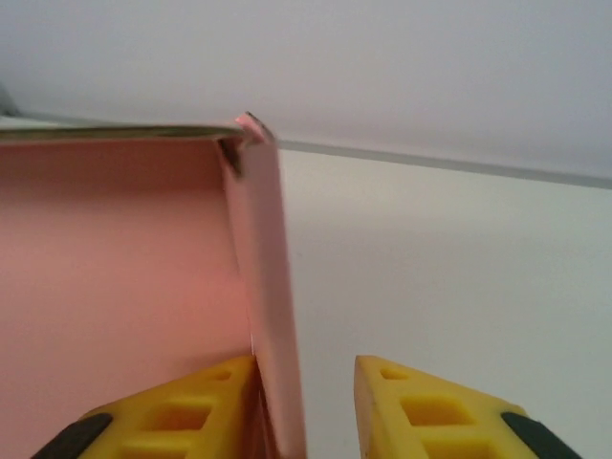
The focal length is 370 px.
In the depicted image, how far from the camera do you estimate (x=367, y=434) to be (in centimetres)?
7.9

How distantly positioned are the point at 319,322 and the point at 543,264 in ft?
0.729

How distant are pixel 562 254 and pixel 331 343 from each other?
244mm

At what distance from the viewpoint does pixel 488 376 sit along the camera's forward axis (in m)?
0.284

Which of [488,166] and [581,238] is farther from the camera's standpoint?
[488,166]

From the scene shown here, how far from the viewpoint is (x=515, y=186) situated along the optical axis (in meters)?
0.433

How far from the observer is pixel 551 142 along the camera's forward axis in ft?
1.447

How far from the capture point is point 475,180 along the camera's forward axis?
1.463 feet

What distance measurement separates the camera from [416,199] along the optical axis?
0.428 metres

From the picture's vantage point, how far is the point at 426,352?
30.0 cm

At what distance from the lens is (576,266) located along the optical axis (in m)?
0.350

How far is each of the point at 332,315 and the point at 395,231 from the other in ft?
0.396

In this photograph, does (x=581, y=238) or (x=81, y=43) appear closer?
(x=581, y=238)

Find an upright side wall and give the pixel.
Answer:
(268, 287)

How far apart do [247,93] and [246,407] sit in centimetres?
49.8

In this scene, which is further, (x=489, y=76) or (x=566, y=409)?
(x=489, y=76)

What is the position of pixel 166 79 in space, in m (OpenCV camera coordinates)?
(-0.203, -0.215, 0.533)

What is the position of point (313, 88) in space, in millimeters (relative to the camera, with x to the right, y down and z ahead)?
(7, -180, 478)
